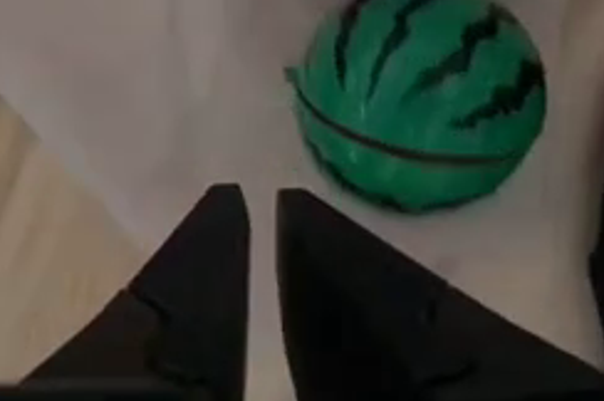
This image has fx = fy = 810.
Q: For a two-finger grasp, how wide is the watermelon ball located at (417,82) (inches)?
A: 2.3
